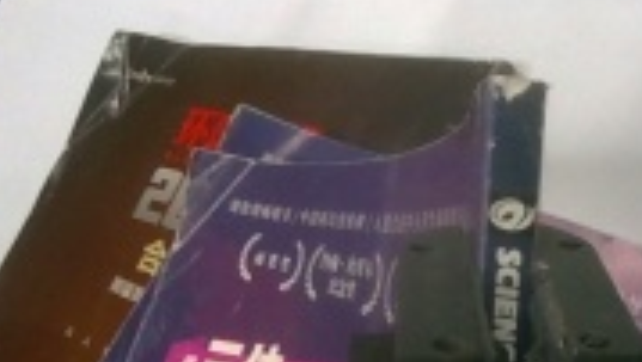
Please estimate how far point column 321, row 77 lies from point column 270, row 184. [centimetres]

5.7 cm.

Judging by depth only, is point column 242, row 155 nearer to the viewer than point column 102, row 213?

Yep.

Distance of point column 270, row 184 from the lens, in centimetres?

24.5 cm.

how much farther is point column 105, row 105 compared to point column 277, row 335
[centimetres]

14.6 cm.

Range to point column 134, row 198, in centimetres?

31.8 cm.

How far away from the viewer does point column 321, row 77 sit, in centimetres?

28.4 cm.

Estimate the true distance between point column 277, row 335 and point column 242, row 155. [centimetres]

6.9 cm.

